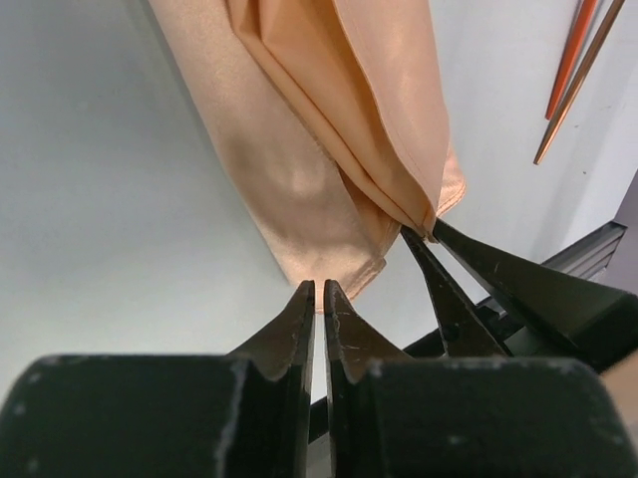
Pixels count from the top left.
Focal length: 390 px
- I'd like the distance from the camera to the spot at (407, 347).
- Somewhere near 0.323 m.
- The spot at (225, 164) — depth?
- 0.146 m, roughly.
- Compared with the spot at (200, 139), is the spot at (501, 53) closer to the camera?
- no
